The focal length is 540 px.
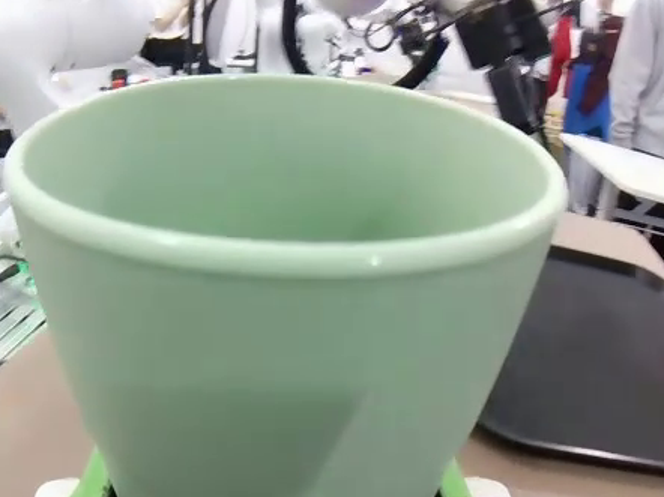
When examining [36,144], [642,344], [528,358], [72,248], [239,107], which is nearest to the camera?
[72,248]

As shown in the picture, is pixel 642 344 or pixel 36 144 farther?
pixel 642 344

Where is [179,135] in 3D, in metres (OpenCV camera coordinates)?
(-0.032, -0.024, 0.109)

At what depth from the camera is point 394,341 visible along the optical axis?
5.6 cm

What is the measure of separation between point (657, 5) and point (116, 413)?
1.936 metres

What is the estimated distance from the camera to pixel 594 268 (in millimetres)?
576

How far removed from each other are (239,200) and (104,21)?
0.605 m

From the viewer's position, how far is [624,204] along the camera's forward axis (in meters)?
1.392

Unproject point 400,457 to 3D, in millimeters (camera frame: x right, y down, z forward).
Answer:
(10, 28, 69)

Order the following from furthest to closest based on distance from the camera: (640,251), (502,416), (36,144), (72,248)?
(640,251)
(502,416)
(36,144)
(72,248)

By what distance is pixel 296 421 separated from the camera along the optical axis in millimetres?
59

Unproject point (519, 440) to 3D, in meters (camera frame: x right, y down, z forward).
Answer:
(0.115, 0.113, 0.300)

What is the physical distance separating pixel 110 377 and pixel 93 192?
46 mm

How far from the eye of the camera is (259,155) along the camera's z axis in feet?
0.389

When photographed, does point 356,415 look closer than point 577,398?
Yes

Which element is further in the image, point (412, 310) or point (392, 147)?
point (392, 147)

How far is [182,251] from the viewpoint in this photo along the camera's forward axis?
0.159 ft

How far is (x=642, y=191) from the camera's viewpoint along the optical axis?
104.1cm

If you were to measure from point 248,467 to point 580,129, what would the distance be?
369.2 centimetres

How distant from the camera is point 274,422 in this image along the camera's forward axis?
2.33 inches

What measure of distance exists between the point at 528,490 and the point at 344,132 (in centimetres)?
25.9

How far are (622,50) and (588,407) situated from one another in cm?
166.8

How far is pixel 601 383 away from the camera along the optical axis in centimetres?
37.7
